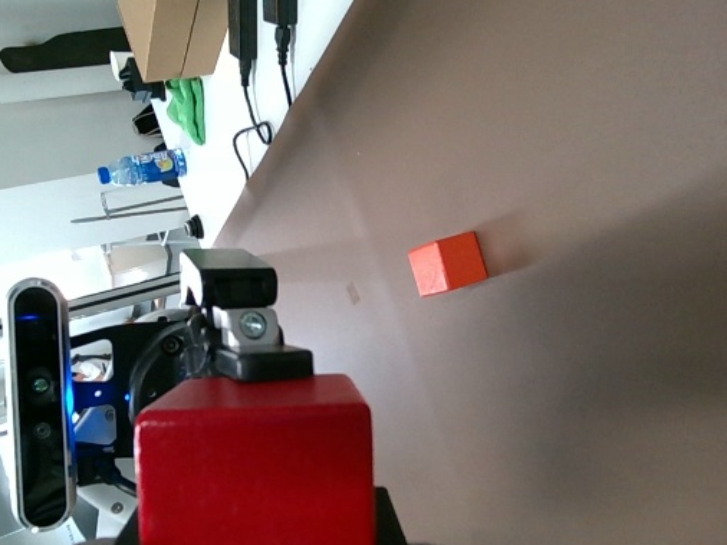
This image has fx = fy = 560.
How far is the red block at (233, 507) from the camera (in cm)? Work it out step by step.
True span ≈ 4.8 cm
Opposite edges: (139, 511), (373, 502)
Span in the image = √((373 − 139)² + (511 − 502)²) = 234 px
Depth = focal length × true span ÷ span in the image = 560 × 4.8 ÷ 234 = 11.5 cm
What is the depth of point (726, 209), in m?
0.330
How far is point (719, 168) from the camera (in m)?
0.329
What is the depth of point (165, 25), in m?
0.881
